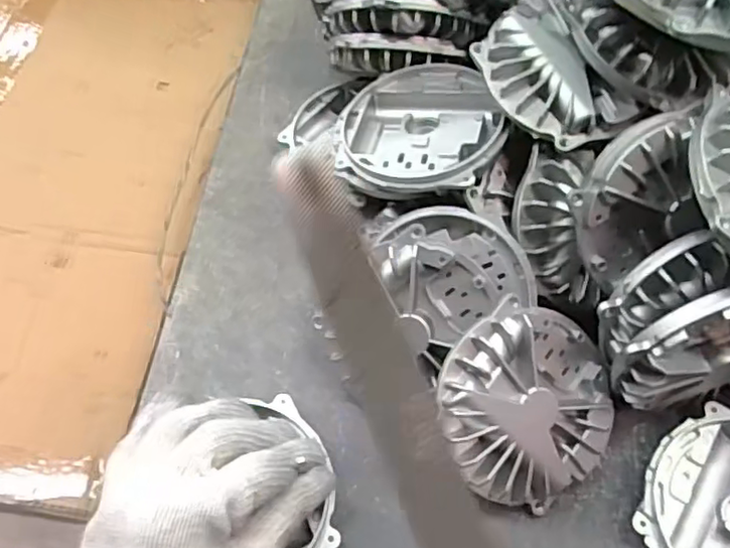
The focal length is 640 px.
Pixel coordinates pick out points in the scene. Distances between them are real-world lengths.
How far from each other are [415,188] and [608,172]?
0.372ft

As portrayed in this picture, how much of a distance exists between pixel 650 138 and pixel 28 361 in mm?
468

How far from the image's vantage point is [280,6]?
606 mm

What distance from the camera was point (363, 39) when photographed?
1.487ft

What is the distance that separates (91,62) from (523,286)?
528 millimetres

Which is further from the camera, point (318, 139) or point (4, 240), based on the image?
point (4, 240)

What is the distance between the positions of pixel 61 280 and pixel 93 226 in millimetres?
62

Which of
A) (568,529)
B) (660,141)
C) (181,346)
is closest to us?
(660,141)

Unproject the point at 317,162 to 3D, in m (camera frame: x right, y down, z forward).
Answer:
(-0.014, -0.032, 0.185)

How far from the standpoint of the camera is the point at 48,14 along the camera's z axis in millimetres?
718

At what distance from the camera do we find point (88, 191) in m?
0.597

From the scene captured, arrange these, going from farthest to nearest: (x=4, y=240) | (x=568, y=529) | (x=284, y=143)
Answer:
(x=4, y=240)
(x=284, y=143)
(x=568, y=529)

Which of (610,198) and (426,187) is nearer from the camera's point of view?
(610,198)

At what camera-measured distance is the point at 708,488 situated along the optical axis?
1.230 ft

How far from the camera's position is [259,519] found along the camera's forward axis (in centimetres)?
32.6

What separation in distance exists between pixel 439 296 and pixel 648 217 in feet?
0.404

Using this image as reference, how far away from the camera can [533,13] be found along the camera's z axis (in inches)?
16.14

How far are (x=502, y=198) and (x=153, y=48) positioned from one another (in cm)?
45.6

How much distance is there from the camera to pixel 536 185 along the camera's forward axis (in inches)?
15.62

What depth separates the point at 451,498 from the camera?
199 millimetres

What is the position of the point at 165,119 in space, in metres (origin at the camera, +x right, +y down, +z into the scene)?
(-0.199, -0.154, 0.638)

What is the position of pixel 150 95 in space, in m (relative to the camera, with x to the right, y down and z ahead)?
(-0.219, -0.182, 0.652)

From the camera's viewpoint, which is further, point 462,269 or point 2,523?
point 2,523
